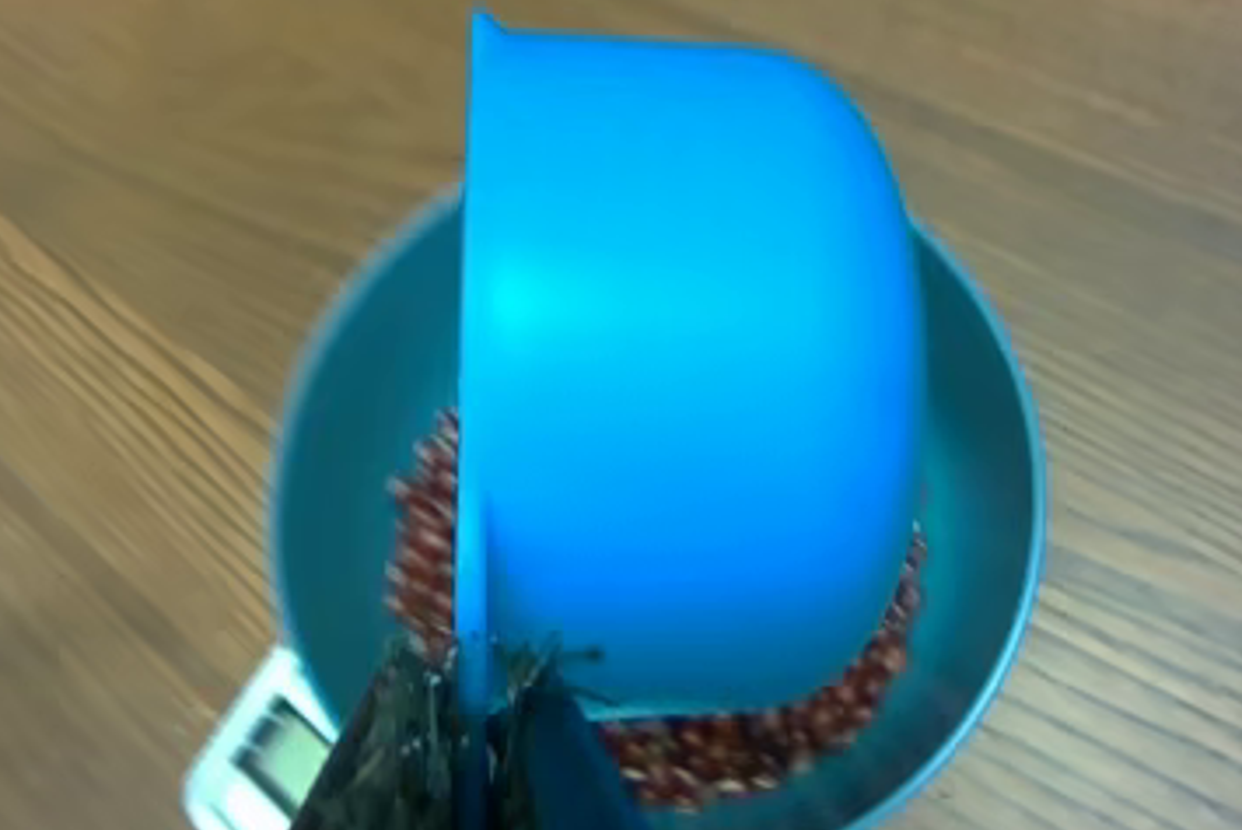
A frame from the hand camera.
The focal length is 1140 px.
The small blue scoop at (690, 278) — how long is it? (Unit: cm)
Around 7 cm long.
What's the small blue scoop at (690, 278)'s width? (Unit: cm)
My estimate is 5 cm.
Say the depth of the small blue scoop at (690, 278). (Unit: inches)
4 in.
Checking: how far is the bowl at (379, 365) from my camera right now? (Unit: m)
I'd say 0.30 m.
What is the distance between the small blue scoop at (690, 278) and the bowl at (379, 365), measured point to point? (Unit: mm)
Looks like 196 mm.
